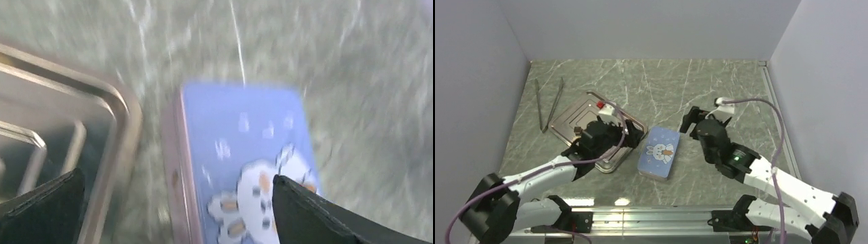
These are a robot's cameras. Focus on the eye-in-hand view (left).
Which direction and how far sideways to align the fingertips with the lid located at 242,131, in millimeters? Right 45 mm.
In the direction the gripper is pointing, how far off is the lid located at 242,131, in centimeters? ~9.0 cm.
